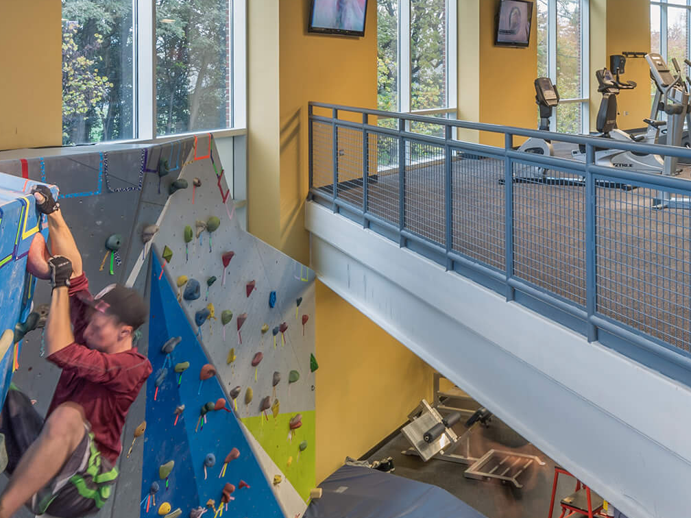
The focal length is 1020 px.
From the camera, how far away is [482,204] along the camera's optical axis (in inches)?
272

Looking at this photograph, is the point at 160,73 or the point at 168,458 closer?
the point at 168,458

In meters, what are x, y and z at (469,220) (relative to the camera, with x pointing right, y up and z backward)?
(0.84, 0.26, -6.79)

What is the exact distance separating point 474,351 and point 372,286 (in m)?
2.35

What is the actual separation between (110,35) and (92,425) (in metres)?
3.57

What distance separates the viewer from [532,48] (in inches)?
551

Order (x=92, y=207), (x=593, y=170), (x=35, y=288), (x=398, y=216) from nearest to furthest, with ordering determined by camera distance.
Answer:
(x=593, y=170) → (x=35, y=288) → (x=92, y=207) → (x=398, y=216)

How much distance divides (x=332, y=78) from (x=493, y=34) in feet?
12.0

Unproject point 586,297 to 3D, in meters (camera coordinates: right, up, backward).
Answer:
(1.07, -0.17, -4.41)

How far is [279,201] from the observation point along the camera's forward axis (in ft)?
31.2

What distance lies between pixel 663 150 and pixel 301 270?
18.2 feet

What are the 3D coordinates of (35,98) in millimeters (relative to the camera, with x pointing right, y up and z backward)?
(-1960, 1027, -7025)

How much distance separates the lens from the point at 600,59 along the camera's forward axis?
16105 millimetres

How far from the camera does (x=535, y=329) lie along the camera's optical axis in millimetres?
4935

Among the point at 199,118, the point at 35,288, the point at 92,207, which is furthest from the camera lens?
the point at 199,118

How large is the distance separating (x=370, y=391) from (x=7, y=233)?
753cm

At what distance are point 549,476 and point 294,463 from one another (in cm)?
340

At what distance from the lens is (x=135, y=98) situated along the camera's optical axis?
8.42 meters

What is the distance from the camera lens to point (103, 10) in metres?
8.01

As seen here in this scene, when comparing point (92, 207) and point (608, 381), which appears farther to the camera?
point (92, 207)

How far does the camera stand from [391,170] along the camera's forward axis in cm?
918

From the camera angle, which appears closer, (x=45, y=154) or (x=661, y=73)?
(x=45, y=154)

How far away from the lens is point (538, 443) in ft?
17.4
